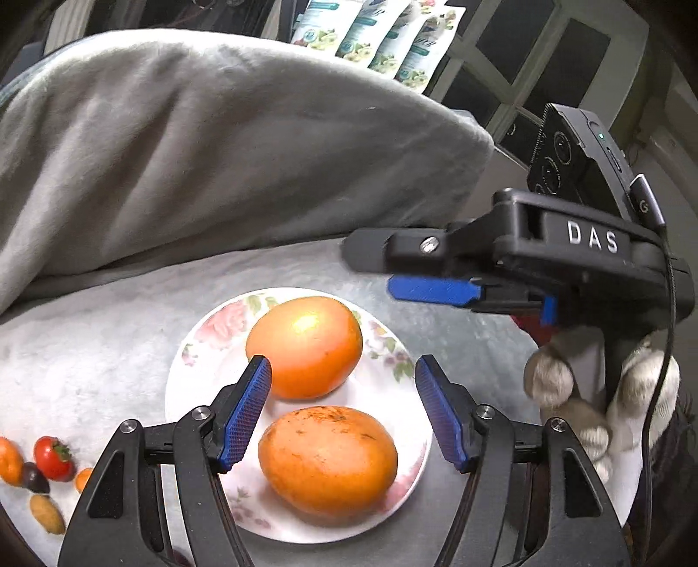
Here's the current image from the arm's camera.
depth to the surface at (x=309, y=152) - 0.208 meters
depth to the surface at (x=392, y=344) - 0.210 meters
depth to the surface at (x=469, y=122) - 0.296 meters
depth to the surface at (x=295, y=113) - 0.173 meters
